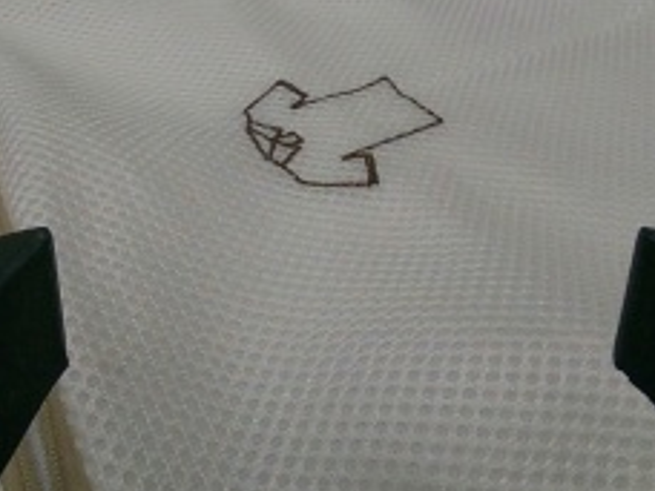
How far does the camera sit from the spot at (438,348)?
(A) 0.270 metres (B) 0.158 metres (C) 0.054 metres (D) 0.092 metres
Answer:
(B)
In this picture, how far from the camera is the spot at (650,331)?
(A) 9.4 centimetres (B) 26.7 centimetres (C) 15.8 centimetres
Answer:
(A)
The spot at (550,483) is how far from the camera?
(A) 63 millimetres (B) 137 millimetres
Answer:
(B)
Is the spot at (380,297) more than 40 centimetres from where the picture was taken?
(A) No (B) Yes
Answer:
(A)
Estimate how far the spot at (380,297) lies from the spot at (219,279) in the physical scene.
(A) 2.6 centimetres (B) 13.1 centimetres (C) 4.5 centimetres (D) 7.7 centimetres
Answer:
(C)
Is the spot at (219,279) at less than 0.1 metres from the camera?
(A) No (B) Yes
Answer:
(A)
